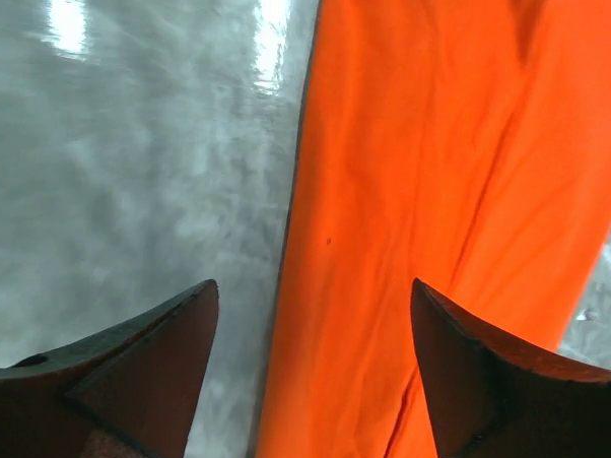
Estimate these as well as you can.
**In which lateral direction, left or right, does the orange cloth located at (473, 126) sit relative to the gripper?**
Right

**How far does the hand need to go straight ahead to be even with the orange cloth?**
~9.5 cm

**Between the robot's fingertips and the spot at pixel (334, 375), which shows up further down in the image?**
The spot at pixel (334, 375)

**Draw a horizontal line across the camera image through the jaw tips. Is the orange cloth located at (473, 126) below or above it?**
Above

